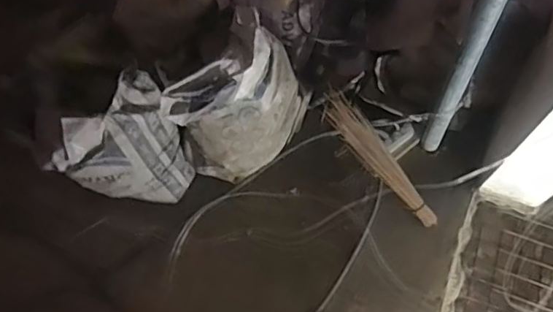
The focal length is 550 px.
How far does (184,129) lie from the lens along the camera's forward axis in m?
1.39

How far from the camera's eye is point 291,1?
5.371 ft

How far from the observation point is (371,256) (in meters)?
1.47

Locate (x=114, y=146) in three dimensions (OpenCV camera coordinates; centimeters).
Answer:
(-36.0, -2.3, 122.7)

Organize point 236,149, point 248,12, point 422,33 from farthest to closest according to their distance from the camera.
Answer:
point 422,33 > point 236,149 > point 248,12

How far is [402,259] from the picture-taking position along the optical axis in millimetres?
1466

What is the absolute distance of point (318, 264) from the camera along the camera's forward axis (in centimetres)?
145.9

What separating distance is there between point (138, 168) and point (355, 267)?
616 mm

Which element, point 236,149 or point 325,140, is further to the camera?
point 325,140

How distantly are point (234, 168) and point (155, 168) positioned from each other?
0.20 m

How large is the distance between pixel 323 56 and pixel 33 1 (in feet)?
3.23

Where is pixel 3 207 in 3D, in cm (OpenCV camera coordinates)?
(-74.8, 13.7, 152.5)

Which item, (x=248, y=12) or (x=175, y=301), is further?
(x=175, y=301)

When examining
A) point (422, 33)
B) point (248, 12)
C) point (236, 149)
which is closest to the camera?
point (248, 12)

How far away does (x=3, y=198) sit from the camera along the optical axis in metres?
1.52

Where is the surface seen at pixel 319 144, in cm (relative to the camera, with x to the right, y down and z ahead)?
(11.9, -3.5, 152.4)

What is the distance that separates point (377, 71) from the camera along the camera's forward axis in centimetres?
154.1

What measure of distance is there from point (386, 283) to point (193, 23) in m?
0.83

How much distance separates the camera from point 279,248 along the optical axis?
1.50 metres

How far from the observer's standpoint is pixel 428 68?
1.53m

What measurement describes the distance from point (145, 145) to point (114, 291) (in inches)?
17.40

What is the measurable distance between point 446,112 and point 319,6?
544mm
